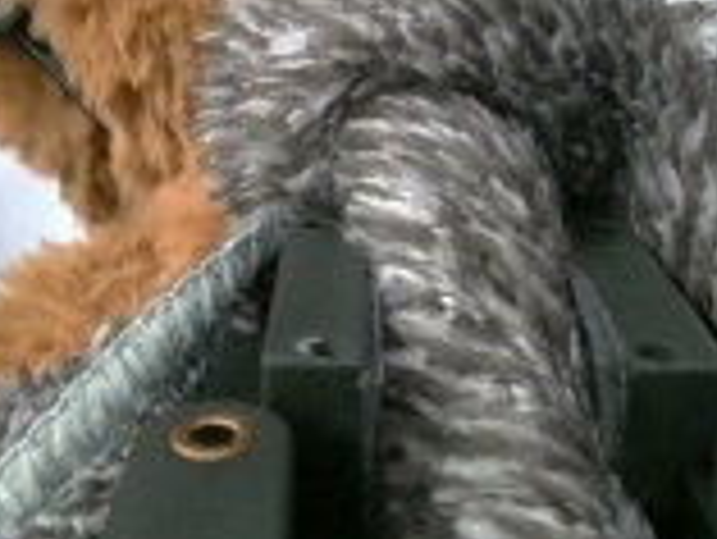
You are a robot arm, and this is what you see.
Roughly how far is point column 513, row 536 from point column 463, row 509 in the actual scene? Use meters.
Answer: roughly 0.004 m
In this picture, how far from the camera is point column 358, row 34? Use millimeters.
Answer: roughly 91 mm
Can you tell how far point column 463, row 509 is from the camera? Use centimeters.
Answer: roughly 7.4 cm
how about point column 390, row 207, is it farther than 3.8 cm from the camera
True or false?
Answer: true
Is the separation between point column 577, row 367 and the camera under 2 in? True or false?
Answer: false
